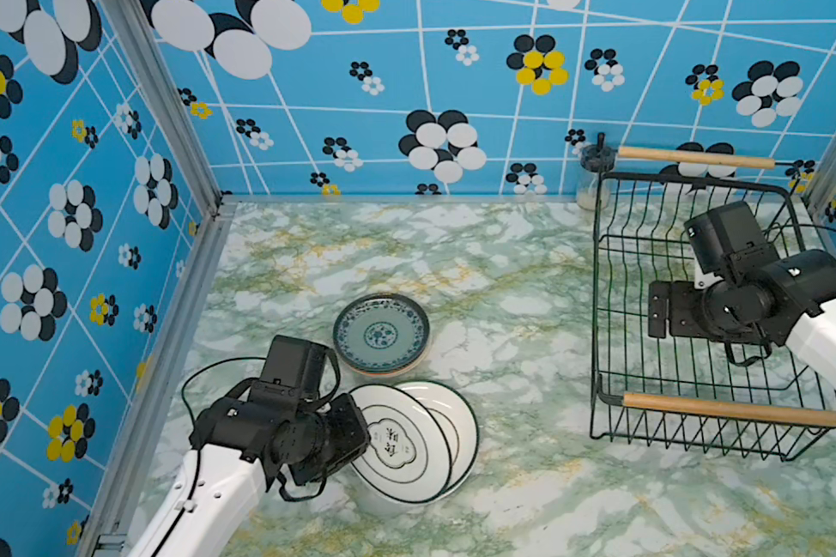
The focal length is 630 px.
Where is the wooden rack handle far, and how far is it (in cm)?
(684, 156), 101.5 cm
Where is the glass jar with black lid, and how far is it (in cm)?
(596, 160), 115.6 cm
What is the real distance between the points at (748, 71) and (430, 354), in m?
0.705
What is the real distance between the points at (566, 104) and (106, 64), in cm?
72.9
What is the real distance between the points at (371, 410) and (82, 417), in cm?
40.7
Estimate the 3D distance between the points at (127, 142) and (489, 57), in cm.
59.1
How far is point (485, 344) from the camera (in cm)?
102.7
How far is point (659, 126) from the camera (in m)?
1.142
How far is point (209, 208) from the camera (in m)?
1.249
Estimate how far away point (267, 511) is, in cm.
86.2
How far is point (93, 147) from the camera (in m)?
0.903
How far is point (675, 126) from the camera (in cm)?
113.6
